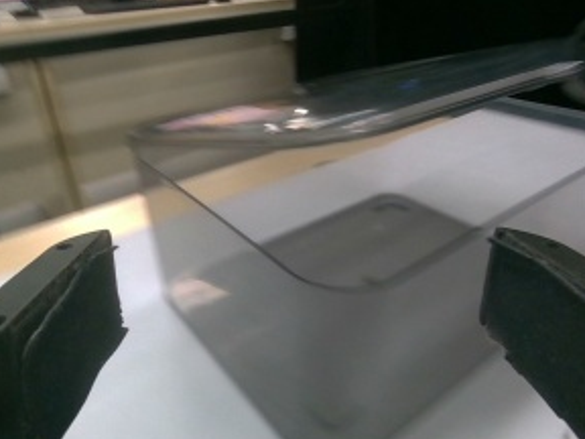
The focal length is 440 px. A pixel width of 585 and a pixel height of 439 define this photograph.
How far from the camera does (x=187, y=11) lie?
1392 millimetres

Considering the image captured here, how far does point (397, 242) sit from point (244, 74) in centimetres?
145.8

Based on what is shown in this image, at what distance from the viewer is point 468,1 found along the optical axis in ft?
3.950

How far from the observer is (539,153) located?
29.3 cm

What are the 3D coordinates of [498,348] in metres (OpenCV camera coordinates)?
(0.106, 0.067, 0.237)

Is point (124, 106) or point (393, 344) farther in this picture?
point (124, 106)

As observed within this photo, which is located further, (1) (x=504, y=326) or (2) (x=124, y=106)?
(2) (x=124, y=106)

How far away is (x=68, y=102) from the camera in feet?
4.186

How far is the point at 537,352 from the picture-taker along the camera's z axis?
0.084 metres

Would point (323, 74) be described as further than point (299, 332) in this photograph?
Yes

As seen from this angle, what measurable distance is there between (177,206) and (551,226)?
0.167 meters

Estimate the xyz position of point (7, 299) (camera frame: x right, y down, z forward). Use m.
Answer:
(-0.044, 0.012, 0.065)

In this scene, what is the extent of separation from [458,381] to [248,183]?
175mm

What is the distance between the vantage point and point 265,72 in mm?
1708

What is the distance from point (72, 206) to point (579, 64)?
58.57 inches

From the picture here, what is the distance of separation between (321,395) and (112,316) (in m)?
0.093

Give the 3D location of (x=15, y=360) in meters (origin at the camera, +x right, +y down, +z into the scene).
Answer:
(-0.039, 0.020, 0.058)

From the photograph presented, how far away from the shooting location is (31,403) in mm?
62

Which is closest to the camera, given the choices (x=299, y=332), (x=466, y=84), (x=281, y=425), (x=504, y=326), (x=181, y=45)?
(x=504, y=326)

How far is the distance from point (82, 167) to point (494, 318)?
1487 mm

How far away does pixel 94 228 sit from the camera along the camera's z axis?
1.260 feet

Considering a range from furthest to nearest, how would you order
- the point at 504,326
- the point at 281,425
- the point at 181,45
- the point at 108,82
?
the point at 181,45
the point at 108,82
the point at 281,425
the point at 504,326

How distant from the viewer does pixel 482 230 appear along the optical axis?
16.0cm
